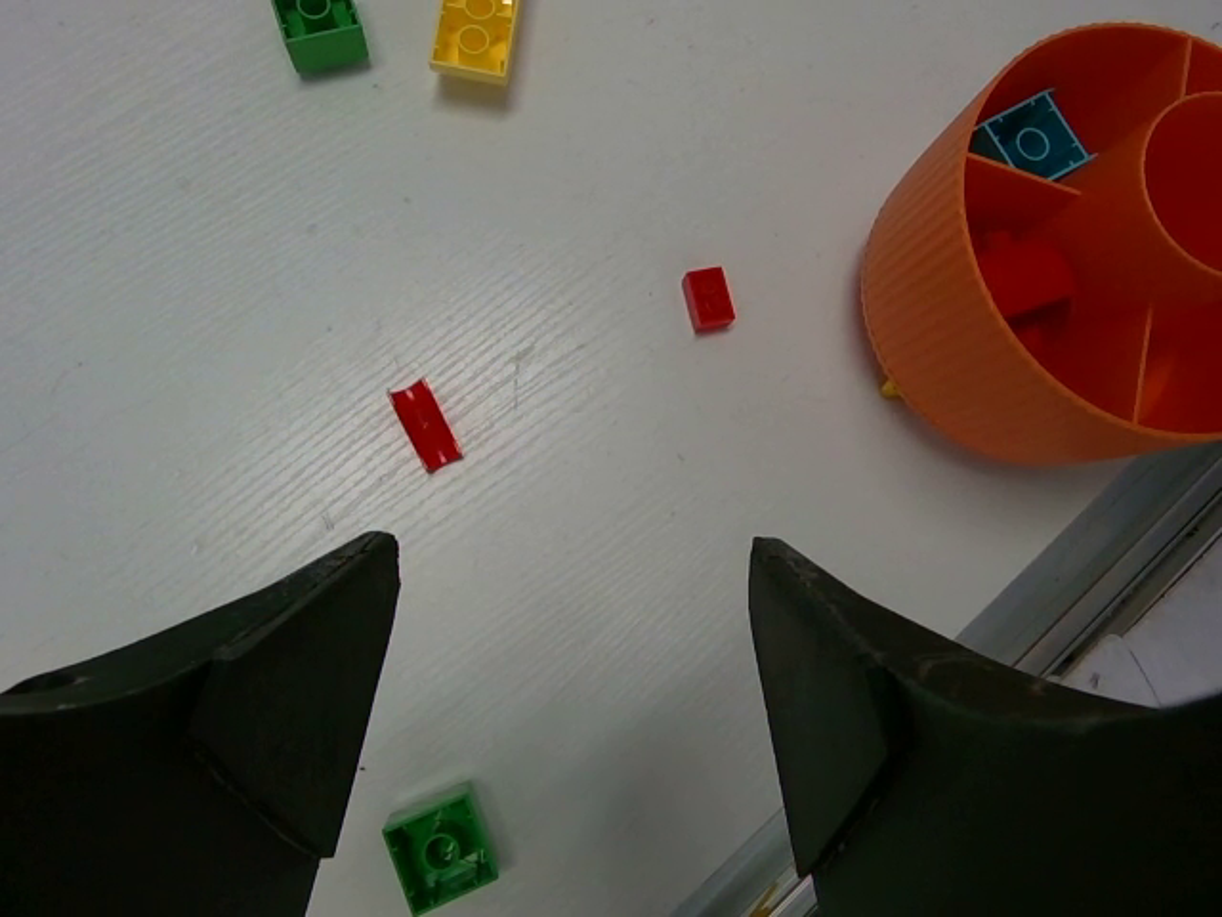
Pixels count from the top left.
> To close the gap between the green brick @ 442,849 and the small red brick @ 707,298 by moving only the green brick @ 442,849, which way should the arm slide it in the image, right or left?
right
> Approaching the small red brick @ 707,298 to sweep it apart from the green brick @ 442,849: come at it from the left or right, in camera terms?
left
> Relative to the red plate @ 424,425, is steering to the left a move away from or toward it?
toward
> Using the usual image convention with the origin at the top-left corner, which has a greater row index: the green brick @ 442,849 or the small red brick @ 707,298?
the green brick
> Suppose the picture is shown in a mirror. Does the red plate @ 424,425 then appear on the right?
yes
